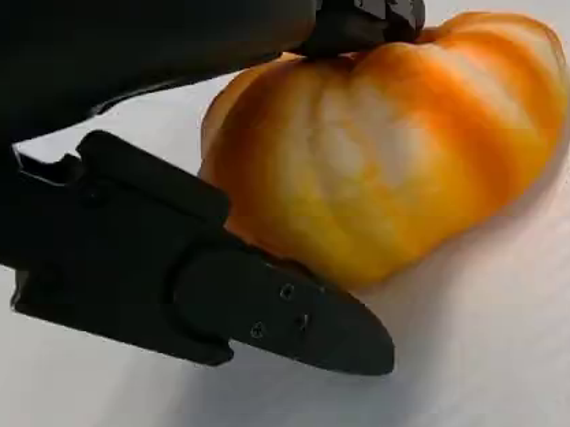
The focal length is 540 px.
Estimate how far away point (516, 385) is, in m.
0.10
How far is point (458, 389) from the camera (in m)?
0.11
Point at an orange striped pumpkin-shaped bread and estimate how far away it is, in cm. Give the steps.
Location: (357, 159)
Opposite edges: (368, 53), (416, 257)
Span in the image = sqrt((416 - 368)**2 + (257 - 53)**2) = 210 px
Actual span ~ 4.9 cm
Depth = focal length * actual span / span in the image = 540 * 4.9 / 210 = 12.6 cm
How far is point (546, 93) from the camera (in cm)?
12.9
